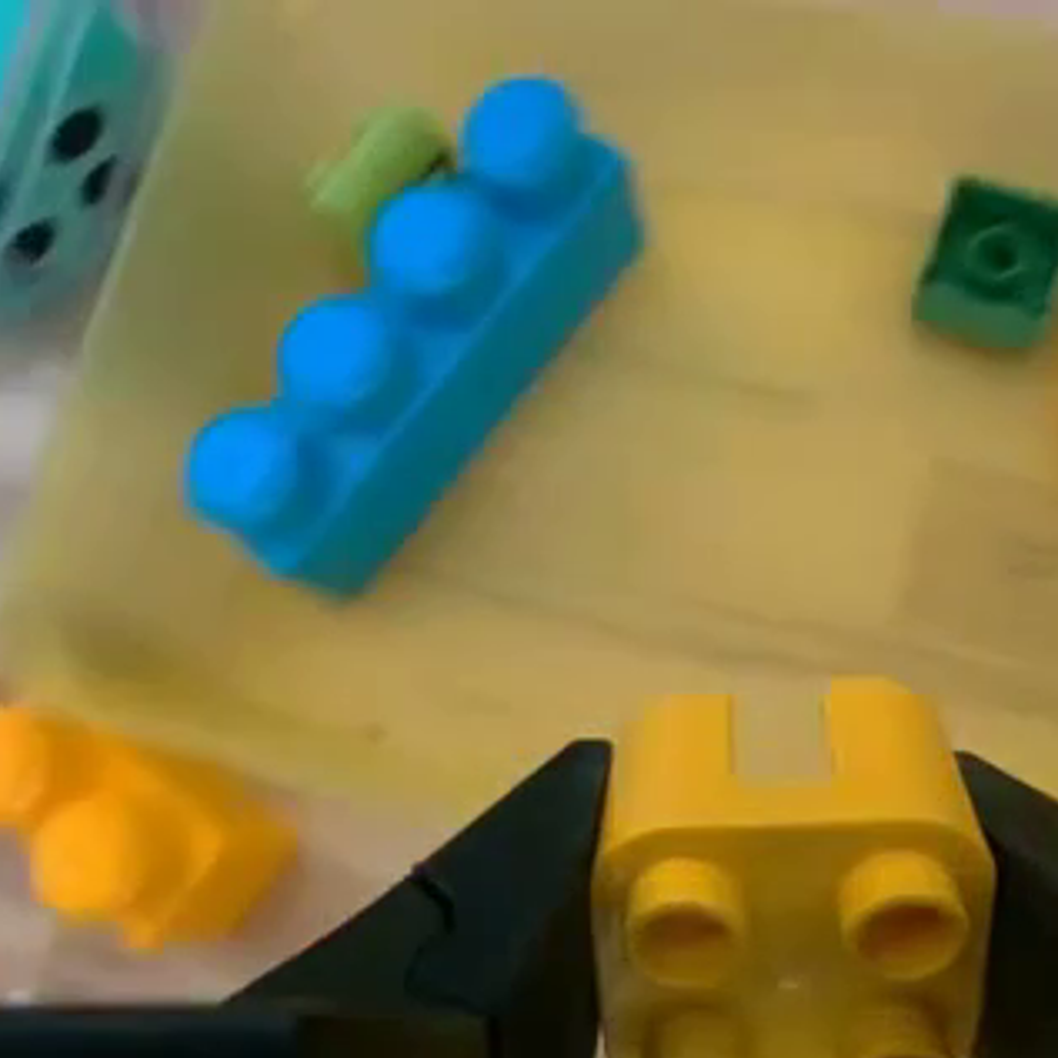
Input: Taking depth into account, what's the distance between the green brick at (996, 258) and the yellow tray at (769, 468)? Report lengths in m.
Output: Approximately 0.074 m
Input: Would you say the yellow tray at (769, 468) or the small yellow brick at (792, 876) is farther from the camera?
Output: The yellow tray
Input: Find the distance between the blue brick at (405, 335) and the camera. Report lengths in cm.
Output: Approximately 24.2 cm
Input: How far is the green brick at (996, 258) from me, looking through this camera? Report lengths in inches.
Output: Approximately 10.2 in
